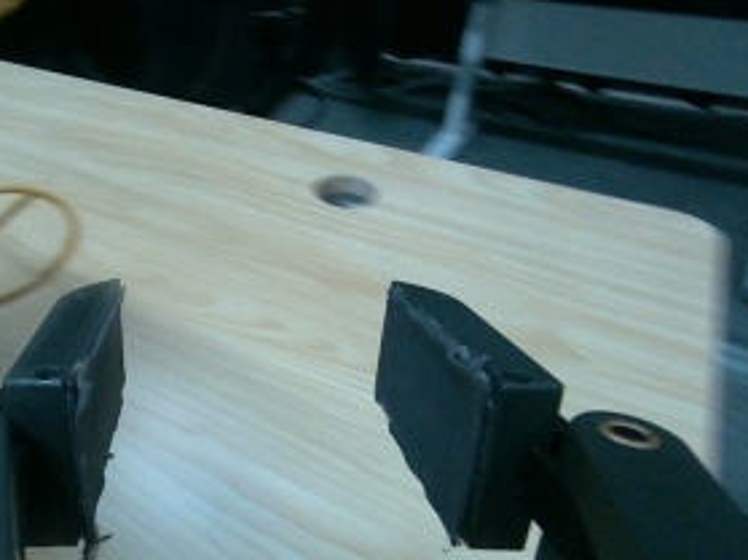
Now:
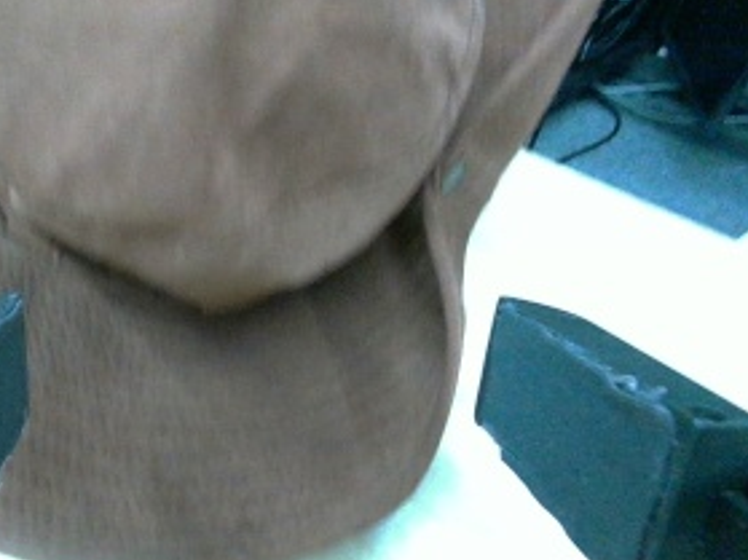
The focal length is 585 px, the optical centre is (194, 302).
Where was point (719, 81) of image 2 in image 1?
[371, 61]
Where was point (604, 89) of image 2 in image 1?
[306, 80]
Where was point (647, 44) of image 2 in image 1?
[325, 42]
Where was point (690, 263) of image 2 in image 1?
[269, 140]
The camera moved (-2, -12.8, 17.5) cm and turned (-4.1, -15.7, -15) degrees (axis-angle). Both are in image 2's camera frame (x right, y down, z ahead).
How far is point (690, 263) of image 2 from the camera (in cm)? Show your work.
In image 1: (269, 140)
Lens distortion: small
With the camera's turn undone = (269, 140) rotated by (4.1, 15.7, 15) degrees = (496, 128)
Shift in x = 496 - 690 = -194 px
Pixels from centre = 496 - 194 = 302 px
Depth = (focal length * move right - pixels from centre * move ahead) / shift = (585 * (-2) - 302 * 17.5) / (-194) = (-1170 - 5285) / (-194) = -6455 / (-194) = 33.3 cm
